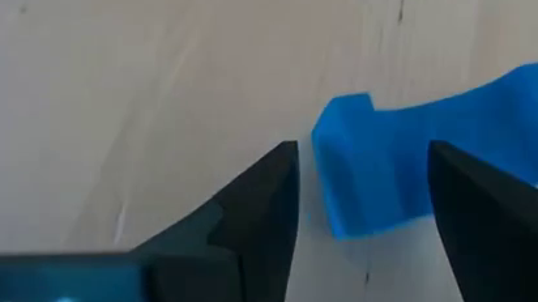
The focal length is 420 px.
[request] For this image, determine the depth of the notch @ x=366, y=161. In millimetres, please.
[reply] around 108 millimeters
